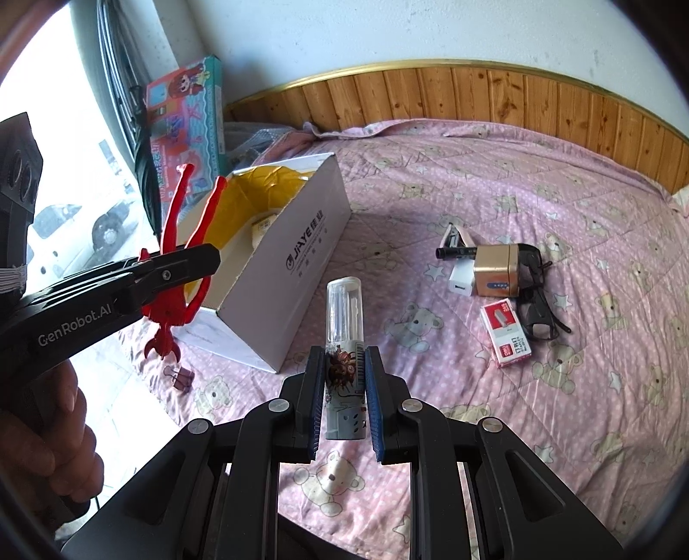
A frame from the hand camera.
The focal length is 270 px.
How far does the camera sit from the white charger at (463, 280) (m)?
about 0.29 m

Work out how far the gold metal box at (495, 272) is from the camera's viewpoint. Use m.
about 0.25 m

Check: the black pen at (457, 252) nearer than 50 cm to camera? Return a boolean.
true

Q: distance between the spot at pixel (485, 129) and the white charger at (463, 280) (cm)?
about 50 cm

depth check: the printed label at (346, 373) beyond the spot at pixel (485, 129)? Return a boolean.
false

